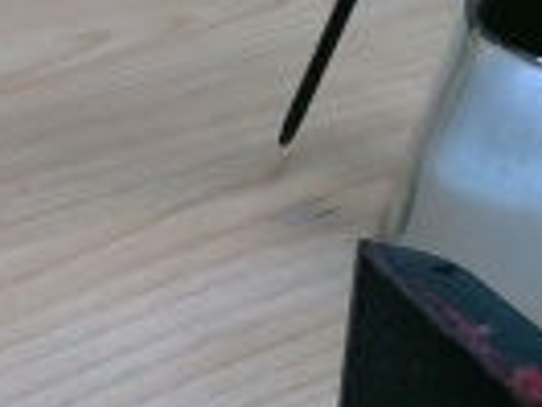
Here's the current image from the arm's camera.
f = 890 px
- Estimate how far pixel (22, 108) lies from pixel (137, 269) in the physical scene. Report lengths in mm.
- 79mm.
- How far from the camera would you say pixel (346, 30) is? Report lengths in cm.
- 35.2cm.
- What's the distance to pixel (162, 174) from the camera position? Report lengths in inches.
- 9.8in.
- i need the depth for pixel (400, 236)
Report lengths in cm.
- 22.6cm.
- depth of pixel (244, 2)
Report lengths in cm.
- 35.7cm.
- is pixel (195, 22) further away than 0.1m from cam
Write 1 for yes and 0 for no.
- 1
